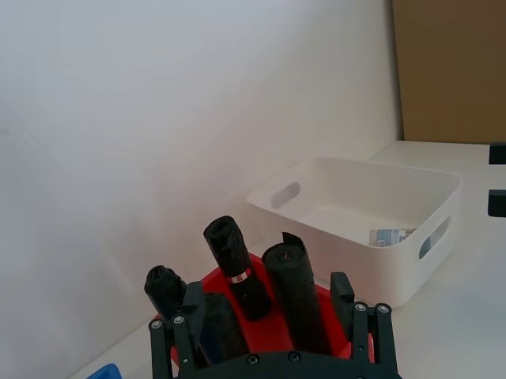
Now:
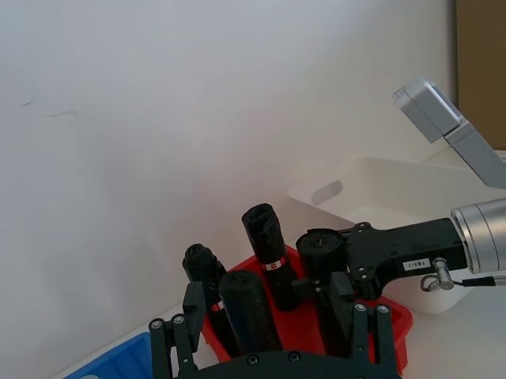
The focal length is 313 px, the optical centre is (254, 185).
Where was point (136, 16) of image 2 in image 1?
[70, 22]
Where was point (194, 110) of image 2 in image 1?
[143, 121]
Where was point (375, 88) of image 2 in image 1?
[324, 89]
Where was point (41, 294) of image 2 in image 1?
out of view
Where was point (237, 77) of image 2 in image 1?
[187, 84]
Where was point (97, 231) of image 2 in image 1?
[44, 260]
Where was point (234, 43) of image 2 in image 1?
[181, 48]
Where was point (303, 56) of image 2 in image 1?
[253, 60]
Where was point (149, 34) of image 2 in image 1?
[87, 41]
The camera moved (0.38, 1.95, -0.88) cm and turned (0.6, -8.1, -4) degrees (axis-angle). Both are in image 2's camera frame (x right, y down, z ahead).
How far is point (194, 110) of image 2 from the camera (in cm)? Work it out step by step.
In image 1: (143, 121)
Lens distortion: small
Without the rotation = (143, 121) rotated by (-0.6, 8.1, 4) degrees = (195, 121)
Parallax in y = 121 - 110 = 11 px
Pixels from centre = 121 - 185 = -64 px
Depth = (focal length · move down - pixels from centre · move ahead) / parallax = (313 · 1.95 - (-64) · (-0.88)) / 11 = (610.35 - 56.32) / 11 = 554.03 / 11 = 50.4 cm
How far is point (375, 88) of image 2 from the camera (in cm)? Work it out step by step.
In image 1: (324, 89)
Lens distortion: small
Without the rotation = (324, 89) rotated by (-0.6, 8.1, 4) degrees = (379, 95)
Parallax in y = 95 - 88 = 7 px, too small to triangulate
Estimated depth ≈ 68.5 cm
